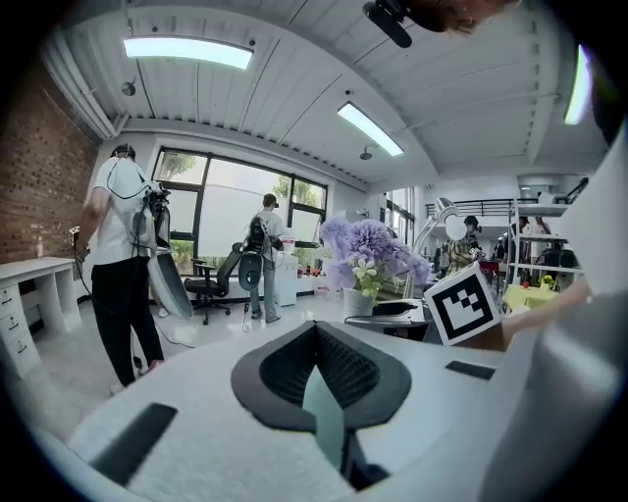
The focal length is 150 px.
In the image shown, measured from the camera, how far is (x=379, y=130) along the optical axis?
1405 mm

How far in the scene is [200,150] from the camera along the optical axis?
187.8 cm

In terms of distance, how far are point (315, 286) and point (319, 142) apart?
2740 mm

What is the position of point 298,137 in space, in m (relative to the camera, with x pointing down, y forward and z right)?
(-1.877, 2.140, -0.262)

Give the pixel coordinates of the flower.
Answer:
(367,250)

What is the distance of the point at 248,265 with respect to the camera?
162.3 centimetres

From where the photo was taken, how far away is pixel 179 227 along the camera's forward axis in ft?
6.181

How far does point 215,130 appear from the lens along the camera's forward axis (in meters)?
1.695

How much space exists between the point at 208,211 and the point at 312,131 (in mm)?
2138

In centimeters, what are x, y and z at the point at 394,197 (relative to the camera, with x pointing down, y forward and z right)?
(-180.4, 464.8, 280.8)

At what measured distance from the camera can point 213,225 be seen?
7.259ft

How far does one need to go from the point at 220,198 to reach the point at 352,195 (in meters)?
2.985

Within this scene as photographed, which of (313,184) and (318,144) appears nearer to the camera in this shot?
(318,144)

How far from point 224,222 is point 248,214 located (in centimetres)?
46.2

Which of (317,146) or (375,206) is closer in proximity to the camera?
(317,146)

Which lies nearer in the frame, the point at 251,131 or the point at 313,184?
the point at 251,131

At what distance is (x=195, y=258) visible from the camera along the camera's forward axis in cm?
204.0

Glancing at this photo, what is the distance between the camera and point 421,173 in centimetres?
259.1
